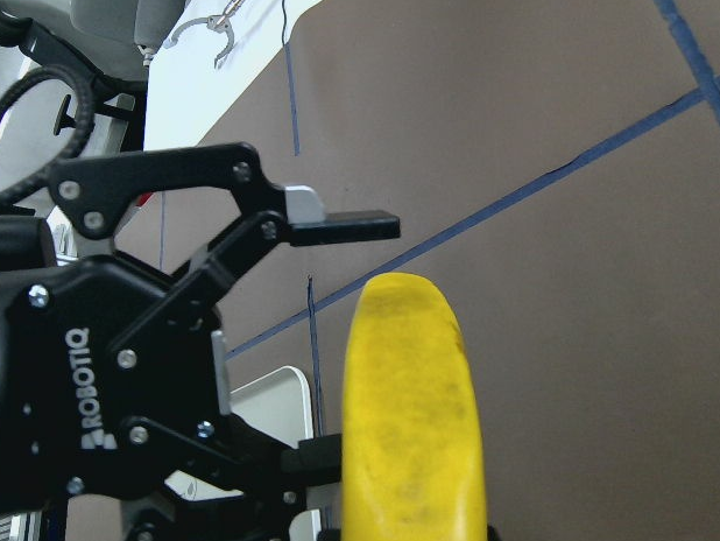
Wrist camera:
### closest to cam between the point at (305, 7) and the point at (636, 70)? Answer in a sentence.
Between the point at (305, 7) and the point at (636, 70), the lens is nearest to the point at (636, 70).

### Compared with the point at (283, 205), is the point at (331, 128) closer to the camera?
No

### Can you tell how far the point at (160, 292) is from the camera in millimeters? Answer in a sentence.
The estimated depth of the point at (160, 292) from the camera is 172 mm.

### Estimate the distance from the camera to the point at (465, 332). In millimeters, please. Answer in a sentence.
The point at (465, 332) is at a depth of 422 mm.

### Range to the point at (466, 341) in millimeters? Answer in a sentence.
The depth of the point at (466, 341) is 420 mm.

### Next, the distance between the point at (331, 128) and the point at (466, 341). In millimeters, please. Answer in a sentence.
From the point at (331, 128) to the point at (466, 341) it is 317 mm.

